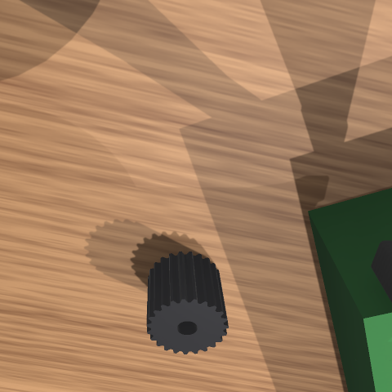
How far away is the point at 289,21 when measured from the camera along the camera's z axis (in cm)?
10.5

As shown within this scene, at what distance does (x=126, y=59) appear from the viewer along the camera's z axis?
106 mm

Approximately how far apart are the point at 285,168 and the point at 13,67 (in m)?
0.079

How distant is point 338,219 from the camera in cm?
12.8

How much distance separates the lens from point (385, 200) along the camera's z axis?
5.07 inches

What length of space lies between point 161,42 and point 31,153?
0.156 ft

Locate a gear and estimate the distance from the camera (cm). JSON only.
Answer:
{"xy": [185, 300], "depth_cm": 12.3}

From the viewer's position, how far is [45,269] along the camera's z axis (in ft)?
0.461

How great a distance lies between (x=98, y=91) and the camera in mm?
109

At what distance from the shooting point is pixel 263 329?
0.163 meters

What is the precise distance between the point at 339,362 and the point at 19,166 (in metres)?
0.141

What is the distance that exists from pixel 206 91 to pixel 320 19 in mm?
31

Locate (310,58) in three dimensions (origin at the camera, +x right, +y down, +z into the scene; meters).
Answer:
(0.028, -0.034, 0.110)

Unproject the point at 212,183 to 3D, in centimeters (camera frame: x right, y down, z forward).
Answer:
(0.4, -0.4, 12.7)

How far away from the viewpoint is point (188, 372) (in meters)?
0.175
